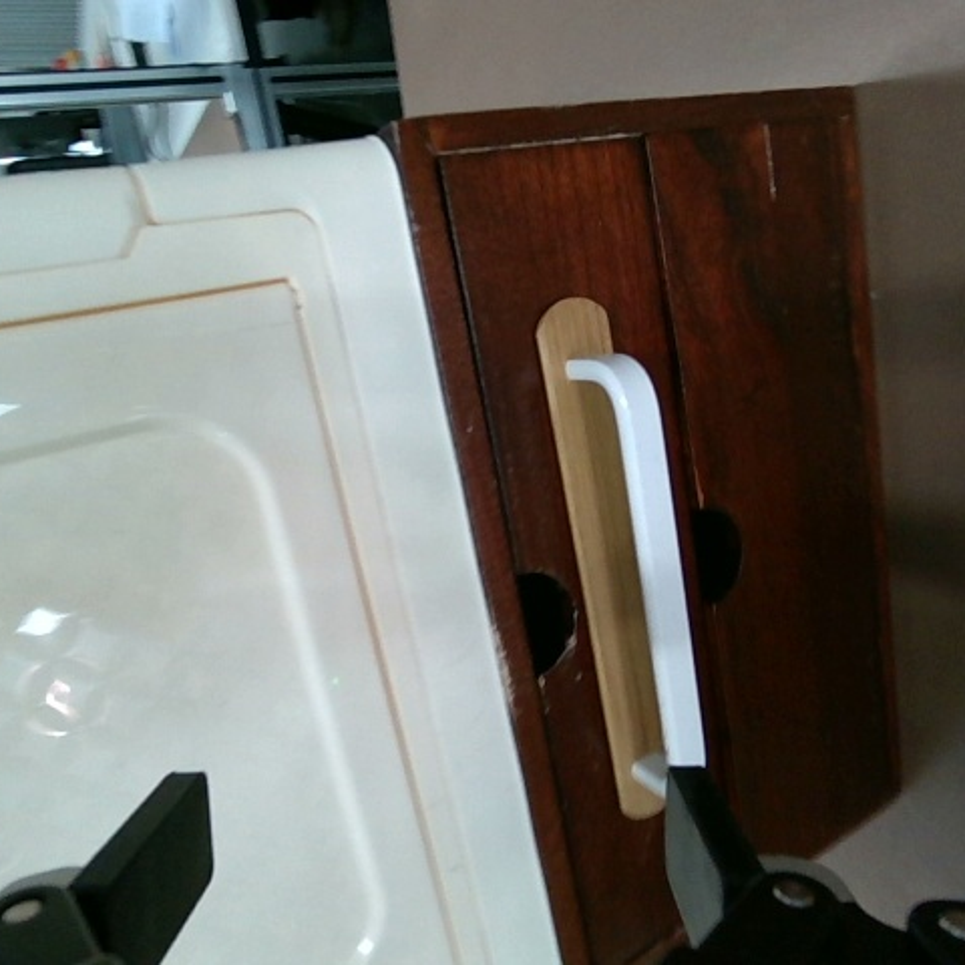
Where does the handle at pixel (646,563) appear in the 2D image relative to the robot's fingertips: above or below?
Above.

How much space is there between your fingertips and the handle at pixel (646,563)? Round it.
Approx. 0.13 meters.

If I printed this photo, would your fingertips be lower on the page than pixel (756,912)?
No.

